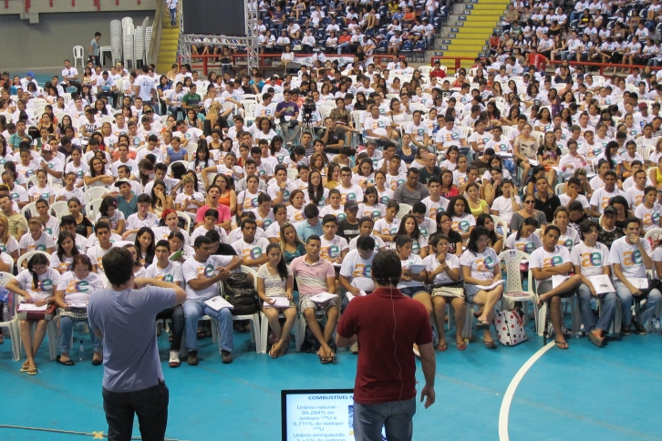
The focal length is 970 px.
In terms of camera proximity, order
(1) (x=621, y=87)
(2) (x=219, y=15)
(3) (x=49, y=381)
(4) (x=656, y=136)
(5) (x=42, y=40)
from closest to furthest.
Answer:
(3) (x=49, y=381) < (4) (x=656, y=136) < (1) (x=621, y=87) < (2) (x=219, y=15) < (5) (x=42, y=40)

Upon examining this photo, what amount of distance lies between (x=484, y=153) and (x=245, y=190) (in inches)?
161

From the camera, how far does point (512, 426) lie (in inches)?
328

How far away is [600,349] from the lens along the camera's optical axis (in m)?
10.1

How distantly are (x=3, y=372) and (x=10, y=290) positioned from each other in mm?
927

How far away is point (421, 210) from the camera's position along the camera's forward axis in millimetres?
11679

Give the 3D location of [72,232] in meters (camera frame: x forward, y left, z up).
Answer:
(10.46, 2.81, -0.13)

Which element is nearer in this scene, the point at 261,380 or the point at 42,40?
the point at 261,380

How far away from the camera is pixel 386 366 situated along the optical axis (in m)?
5.11

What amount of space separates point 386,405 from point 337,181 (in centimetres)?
818

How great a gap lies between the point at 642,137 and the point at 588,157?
137 centimetres

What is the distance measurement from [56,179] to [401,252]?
22.2 feet

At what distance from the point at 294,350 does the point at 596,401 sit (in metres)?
3.09

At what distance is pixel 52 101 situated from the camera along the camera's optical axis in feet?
64.6

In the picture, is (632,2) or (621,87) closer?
(621,87)

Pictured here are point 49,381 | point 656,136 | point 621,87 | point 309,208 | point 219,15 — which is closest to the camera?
point 49,381

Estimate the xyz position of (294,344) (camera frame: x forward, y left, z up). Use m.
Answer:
(10.27, 0.39, -1.32)

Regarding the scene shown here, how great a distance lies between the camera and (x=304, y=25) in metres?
30.8

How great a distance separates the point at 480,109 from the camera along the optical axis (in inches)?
701

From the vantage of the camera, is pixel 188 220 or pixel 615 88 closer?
pixel 188 220

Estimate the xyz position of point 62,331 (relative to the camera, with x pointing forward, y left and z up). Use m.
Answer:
(9.67, 2.69, -1.11)

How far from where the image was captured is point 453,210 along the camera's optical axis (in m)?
11.6

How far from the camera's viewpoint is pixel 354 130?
17.6 meters
